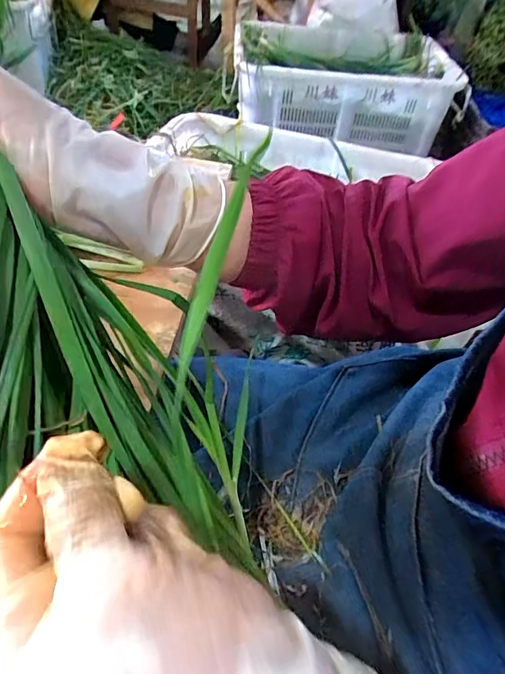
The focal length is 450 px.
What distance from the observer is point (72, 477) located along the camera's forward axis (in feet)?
0.507

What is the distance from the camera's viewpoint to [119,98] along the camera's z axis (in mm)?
1501

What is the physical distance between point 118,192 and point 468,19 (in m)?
1.673

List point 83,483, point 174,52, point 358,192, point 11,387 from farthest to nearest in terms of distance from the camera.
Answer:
point 174,52 → point 358,192 → point 11,387 → point 83,483

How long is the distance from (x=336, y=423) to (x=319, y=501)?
0.232 ft

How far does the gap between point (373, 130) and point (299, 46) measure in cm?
37.1

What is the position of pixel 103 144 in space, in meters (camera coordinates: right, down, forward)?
(-0.082, -0.106, 0.250)

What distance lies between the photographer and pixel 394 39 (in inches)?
53.38

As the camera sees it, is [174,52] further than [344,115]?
Yes

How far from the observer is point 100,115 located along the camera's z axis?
149.5 cm

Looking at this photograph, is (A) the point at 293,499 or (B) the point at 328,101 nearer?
(A) the point at 293,499

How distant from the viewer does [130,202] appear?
0.825 ft

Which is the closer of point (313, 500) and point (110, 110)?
point (313, 500)

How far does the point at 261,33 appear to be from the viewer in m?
1.287

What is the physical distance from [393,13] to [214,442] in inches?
59.51

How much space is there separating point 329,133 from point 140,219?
118.8 centimetres

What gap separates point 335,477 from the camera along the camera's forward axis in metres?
0.394

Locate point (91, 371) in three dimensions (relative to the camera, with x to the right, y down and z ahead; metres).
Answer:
(-0.079, 0.017, 0.222)

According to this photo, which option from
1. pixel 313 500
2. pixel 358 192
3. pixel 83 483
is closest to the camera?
pixel 83 483

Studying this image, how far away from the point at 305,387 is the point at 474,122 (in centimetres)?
130.5

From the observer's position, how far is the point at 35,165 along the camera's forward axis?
233 millimetres

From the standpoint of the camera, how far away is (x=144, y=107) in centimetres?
153.8

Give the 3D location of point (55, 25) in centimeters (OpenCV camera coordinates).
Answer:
(-62.8, -99.1, 143.7)
